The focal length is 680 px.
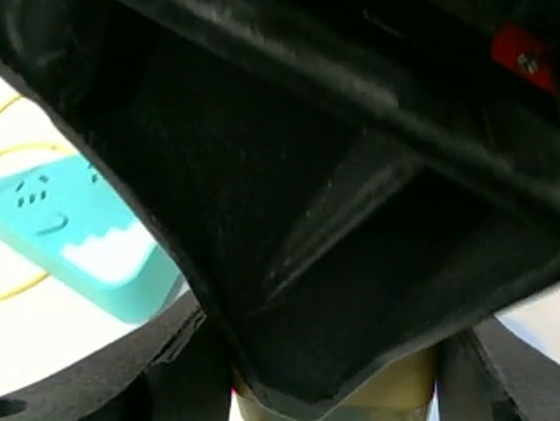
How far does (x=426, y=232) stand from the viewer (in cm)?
9.0

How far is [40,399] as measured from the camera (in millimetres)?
85

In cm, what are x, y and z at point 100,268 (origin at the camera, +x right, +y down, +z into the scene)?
(-8.9, 2.9, 35.4)

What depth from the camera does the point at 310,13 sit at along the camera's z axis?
6.7cm

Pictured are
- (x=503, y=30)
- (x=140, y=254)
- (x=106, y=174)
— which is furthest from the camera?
(x=140, y=254)

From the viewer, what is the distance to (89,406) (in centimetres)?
8.1

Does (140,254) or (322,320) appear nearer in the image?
(322,320)

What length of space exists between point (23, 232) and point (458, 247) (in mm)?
337

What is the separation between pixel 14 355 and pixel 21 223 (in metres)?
0.072

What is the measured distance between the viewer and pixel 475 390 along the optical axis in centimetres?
8.7

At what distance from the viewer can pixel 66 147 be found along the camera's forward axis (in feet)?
1.549

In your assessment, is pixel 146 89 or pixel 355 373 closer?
pixel 146 89

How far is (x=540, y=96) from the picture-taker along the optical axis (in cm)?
7.2

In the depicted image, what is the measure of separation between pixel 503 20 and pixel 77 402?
0.063m

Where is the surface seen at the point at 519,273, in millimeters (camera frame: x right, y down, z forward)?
(28, 8, 78)

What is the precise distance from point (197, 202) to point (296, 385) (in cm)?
4.0

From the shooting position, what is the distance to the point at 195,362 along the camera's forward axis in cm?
10.6

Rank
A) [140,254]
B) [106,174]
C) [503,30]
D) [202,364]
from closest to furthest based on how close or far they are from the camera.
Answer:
[503,30] < [106,174] < [202,364] < [140,254]

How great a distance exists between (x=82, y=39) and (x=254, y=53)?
21 millimetres

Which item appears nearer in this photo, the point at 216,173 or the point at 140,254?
the point at 216,173

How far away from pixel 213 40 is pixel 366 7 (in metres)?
0.017

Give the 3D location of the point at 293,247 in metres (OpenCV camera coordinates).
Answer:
(0.002, 0.005, 0.097)

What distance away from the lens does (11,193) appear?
0.408m
